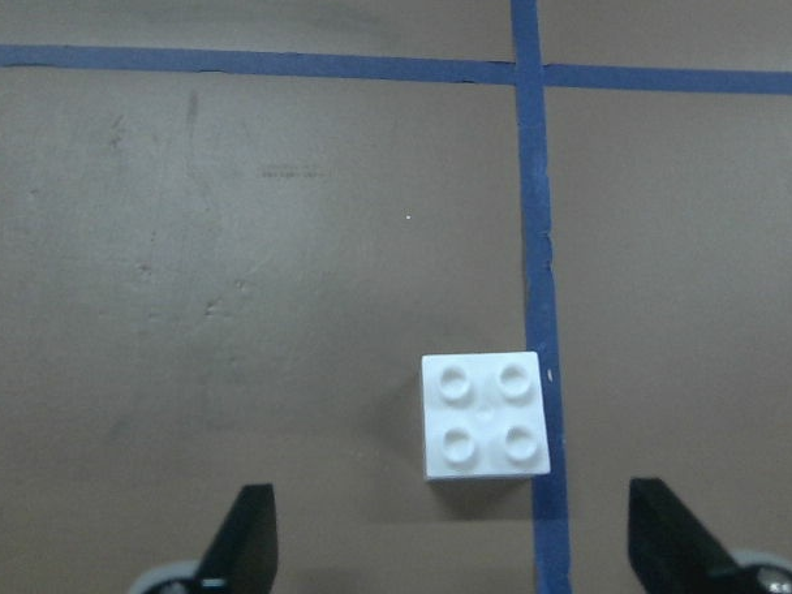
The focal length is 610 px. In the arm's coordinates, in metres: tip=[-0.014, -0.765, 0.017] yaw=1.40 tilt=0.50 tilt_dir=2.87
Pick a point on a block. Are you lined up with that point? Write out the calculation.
Block: at (486, 416)
Spot straight below the gripper: (444, 502)
Offset right in the picture ≈ 0.010 m
Offset up in the picture ≈ 0.020 m
Picture right, in the arm's axes = (cos(yaw), sin(yaw)) = (cos(1.40), sin(1.40)) = (0.170, 0.985)
Picture up, in the arm's axes = (-sin(yaw), cos(yaw)) = (-0.985, 0.170)
Move = offset right × picture right + offset up × picture up = 0.010 × (0.170, 0.985) + 0.020 × (-0.985, 0.170) = (-0.018, 0.013) m
Target = tip + move = (-0.014, -0.765) + (-0.018, 0.013) = (-0.032, -0.752) m
Length of the move = √((-0.018)² + 0.013²) = 0.022 m
Lined up (within 0.02 m)? 0.022 ≥ 0.02, so no
